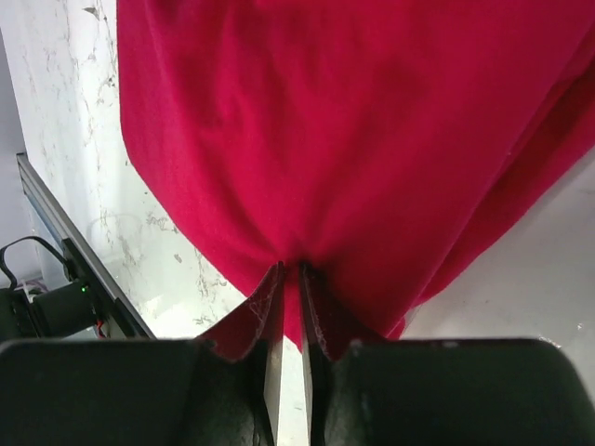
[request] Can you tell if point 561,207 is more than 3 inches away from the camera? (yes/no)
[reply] yes
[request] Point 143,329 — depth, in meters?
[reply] Maybe 0.403 meters.
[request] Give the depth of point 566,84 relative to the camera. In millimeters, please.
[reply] Looks like 81 millimeters.
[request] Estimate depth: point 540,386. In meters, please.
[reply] I'd say 0.031 meters.
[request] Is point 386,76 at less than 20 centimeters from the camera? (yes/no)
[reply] yes
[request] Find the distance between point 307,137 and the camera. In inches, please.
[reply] Maybe 4.6 inches.
